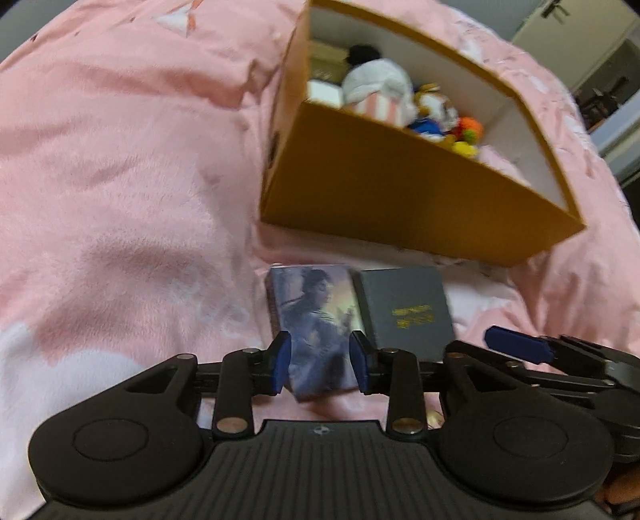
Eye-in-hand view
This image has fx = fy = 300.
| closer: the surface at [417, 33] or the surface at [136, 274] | The surface at [136, 274] |
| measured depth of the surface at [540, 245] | 24 cm |
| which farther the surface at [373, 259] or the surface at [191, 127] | The surface at [373, 259] |
